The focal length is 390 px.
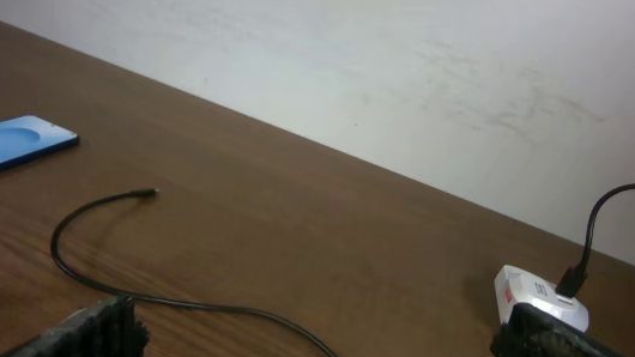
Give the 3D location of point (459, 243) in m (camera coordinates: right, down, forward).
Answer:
(0.182, 0.084, 0.496)

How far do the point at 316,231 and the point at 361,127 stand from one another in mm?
244

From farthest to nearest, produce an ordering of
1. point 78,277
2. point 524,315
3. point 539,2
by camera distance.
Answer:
point 539,2
point 78,277
point 524,315

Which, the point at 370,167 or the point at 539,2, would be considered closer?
the point at 539,2

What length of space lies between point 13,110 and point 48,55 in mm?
229

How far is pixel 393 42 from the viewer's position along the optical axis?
557 mm

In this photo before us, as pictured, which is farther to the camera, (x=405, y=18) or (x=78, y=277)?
(x=405, y=18)

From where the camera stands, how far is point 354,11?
1.822 ft

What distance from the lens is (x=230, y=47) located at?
2.054ft

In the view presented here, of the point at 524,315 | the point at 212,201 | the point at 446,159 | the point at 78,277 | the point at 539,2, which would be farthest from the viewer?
the point at 446,159

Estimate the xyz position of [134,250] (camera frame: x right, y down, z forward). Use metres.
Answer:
(-0.156, 0.062, 0.334)

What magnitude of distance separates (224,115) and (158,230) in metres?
0.313

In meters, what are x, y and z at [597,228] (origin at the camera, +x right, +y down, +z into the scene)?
(0.427, 0.076, 0.582)

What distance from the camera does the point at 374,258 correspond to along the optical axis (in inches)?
16.56

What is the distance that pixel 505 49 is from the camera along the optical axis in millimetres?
521

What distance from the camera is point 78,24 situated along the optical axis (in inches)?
26.95

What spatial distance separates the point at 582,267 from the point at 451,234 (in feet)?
0.594

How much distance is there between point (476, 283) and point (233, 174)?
1.034ft

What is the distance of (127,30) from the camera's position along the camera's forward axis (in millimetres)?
663

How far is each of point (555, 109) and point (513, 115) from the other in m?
0.054

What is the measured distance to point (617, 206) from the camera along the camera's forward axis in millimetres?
561

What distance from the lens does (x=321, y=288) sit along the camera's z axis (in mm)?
360

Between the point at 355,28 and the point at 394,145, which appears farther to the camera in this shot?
the point at 394,145
